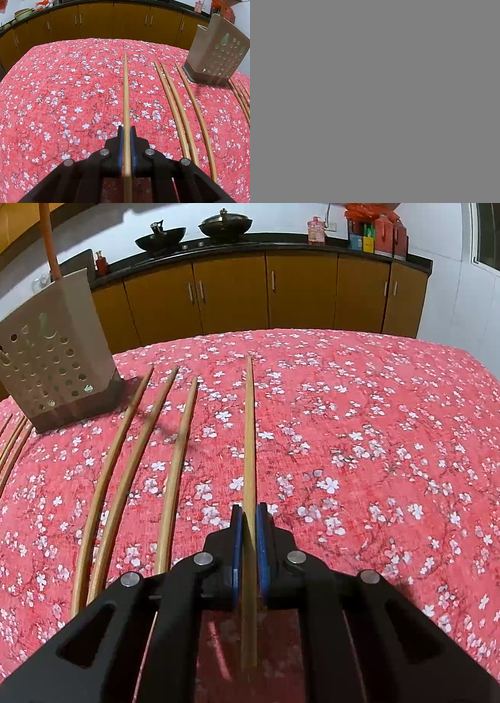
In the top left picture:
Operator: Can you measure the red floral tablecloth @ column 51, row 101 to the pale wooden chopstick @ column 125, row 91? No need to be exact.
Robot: 4 inches.
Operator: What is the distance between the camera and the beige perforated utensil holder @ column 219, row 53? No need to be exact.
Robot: 6 inches.
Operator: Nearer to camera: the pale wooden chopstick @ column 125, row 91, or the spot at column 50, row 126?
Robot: The spot at column 50, row 126.
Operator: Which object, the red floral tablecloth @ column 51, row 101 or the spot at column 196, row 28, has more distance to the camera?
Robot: The spot at column 196, row 28.
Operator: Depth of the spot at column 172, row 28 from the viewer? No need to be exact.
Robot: 41 inches.
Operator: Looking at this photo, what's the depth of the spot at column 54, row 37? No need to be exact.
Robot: 42 inches.
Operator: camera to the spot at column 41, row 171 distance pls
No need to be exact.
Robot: 3 inches.
